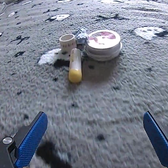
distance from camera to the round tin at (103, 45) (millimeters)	224
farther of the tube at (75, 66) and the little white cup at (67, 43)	little white cup
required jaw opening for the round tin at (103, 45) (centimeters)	6.5
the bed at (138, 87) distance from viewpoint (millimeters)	184
